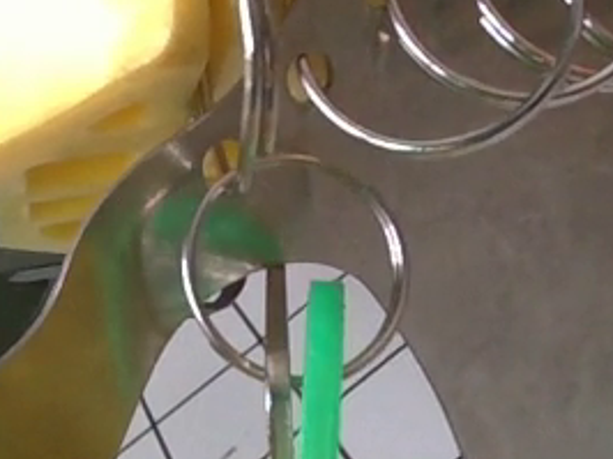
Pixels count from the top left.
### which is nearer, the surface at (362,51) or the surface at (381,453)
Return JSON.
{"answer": "surface at (362,51)"}

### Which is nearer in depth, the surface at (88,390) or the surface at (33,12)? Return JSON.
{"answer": "surface at (33,12)"}

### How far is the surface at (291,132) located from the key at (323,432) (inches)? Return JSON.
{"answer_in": 1.3}

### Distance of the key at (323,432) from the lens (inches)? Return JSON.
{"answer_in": 2.7}

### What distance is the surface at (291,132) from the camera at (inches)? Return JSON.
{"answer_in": 3.6}

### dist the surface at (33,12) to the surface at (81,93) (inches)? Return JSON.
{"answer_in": 0.3}

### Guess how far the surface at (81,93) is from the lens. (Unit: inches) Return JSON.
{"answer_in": 2.9}

